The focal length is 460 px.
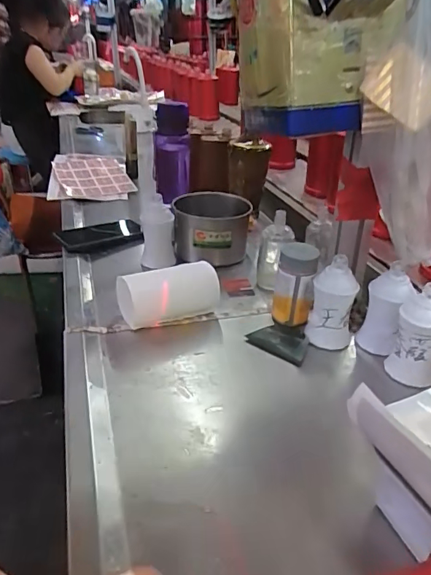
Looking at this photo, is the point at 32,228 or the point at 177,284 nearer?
the point at 177,284

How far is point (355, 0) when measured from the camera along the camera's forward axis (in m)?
0.424

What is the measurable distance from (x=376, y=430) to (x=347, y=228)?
1.114 feet

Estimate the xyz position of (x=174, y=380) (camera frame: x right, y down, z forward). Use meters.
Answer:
(-0.048, 0.109, 0.537)

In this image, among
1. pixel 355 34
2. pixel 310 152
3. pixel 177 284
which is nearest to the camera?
pixel 355 34

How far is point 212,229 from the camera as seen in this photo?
2.553 ft

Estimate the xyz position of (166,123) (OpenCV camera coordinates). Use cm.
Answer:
(-9.6, -31.9, 89.3)

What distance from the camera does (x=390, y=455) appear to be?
1.095ft

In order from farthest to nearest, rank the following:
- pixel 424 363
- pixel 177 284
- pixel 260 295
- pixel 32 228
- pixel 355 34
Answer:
pixel 32 228, pixel 260 295, pixel 177 284, pixel 424 363, pixel 355 34

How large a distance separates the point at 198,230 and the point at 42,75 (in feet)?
6.892

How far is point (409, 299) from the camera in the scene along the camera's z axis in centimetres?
54.3

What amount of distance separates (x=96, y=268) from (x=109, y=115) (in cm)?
146.0

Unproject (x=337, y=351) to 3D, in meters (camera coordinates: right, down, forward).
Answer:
(0.160, 0.083, 0.600)

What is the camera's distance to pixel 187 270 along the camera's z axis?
67.2 centimetres

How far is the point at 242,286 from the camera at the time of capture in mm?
740

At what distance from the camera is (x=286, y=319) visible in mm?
641

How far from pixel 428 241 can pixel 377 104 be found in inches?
5.97

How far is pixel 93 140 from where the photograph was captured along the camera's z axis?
1.858 metres

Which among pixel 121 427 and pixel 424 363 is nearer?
pixel 121 427

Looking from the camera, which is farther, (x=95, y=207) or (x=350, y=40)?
(x=95, y=207)

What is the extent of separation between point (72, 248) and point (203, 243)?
0.785 ft

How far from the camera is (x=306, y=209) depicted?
1008mm
